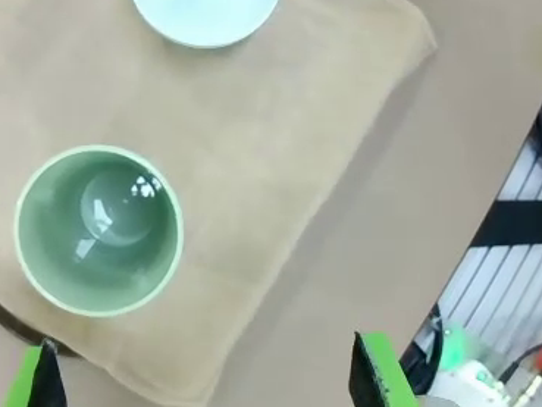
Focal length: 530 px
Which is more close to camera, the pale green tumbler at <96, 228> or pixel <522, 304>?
The pale green tumbler at <96, 228>, I think.
